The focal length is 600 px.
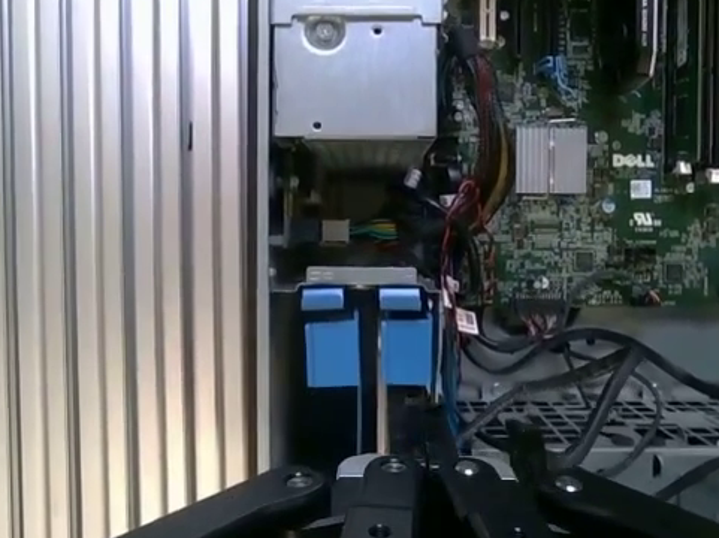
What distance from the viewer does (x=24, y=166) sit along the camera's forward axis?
380 millimetres

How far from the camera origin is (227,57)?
1.242 feet

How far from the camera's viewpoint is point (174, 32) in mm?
377

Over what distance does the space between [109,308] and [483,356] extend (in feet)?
0.81

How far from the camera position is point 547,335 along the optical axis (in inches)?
14.61

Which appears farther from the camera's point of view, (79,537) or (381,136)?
(79,537)

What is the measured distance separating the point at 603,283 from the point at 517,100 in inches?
5.04

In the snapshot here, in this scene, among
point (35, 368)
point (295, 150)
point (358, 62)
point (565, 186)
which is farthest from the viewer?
point (35, 368)

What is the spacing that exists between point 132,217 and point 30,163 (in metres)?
0.07

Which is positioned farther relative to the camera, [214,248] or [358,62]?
[214,248]

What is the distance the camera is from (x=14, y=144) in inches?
14.97

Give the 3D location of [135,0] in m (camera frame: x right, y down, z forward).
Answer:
(-0.145, -0.173, 0.376)

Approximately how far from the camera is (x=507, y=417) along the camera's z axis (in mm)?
355

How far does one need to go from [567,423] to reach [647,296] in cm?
9.5

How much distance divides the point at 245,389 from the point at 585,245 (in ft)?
0.78

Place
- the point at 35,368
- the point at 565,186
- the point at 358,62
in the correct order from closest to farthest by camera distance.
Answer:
the point at 358,62
the point at 565,186
the point at 35,368

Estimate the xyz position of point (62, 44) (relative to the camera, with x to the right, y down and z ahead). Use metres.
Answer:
(-0.192, -0.145, 0.377)

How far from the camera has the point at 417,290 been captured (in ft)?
0.78

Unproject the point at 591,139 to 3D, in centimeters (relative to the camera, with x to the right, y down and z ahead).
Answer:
(14.7, -8.2, 36.9)

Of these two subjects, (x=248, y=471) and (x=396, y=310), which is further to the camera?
(x=248, y=471)

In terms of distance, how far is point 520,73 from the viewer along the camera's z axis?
36.5 cm

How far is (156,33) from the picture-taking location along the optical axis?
378mm

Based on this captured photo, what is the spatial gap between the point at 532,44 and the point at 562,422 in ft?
0.76
